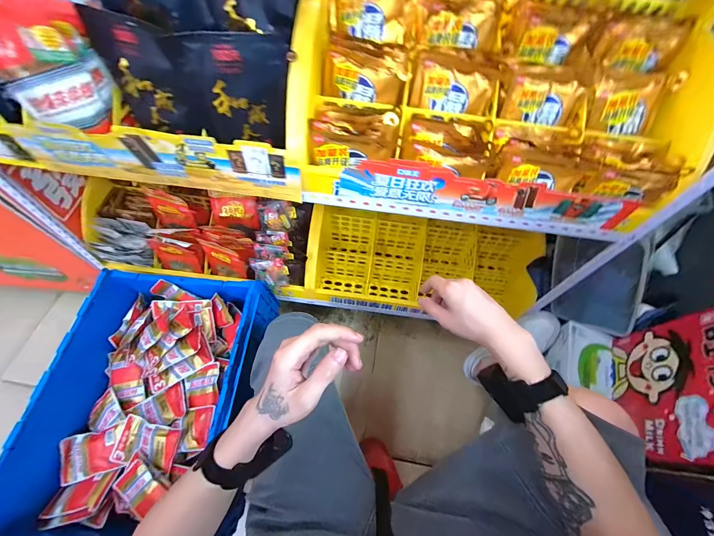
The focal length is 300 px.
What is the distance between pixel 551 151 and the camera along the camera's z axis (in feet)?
1.660

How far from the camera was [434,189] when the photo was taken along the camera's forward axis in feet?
1.700

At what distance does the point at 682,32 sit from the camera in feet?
1.644

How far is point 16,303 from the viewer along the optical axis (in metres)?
1.029

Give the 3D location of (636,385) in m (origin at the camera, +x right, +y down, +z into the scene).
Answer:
(0.617, 0.260, 0.663)

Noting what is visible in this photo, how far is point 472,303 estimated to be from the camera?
0.409 meters

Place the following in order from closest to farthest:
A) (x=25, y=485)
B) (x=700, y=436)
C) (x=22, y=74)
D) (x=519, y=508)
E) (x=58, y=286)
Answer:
(x=519, y=508) < (x=22, y=74) < (x=700, y=436) < (x=25, y=485) < (x=58, y=286)

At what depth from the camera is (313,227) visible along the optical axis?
843mm

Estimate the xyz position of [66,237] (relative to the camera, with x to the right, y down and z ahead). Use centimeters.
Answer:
(-74.0, -7.7, 76.3)

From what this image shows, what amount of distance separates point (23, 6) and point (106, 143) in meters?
0.202

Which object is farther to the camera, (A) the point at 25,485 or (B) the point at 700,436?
(A) the point at 25,485

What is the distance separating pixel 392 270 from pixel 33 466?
0.943m

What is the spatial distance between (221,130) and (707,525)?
0.820 m

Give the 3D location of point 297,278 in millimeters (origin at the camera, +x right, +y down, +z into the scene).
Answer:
(-172, 31, 863)

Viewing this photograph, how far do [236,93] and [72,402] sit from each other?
2.591ft

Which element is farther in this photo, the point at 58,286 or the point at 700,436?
the point at 58,286

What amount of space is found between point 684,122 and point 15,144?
1133mm

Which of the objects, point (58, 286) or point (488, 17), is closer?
point (488, 17)

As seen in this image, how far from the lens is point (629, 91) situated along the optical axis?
1.645ft

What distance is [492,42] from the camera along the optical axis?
0.538 meters

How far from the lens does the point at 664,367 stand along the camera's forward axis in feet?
2.018

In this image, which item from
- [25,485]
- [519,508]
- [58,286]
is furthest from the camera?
[58,286]

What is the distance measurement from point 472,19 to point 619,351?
2.660 ft
